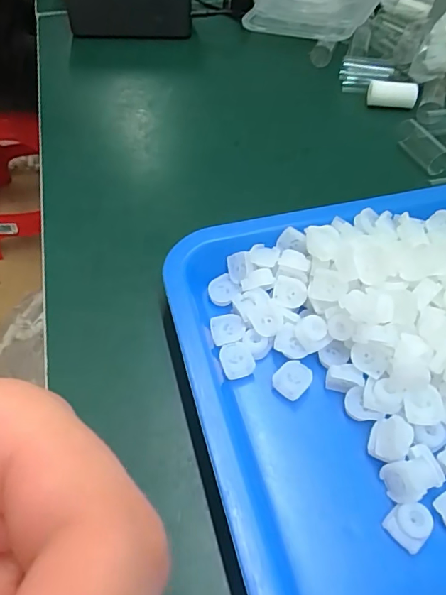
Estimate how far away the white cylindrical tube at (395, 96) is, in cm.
42.1
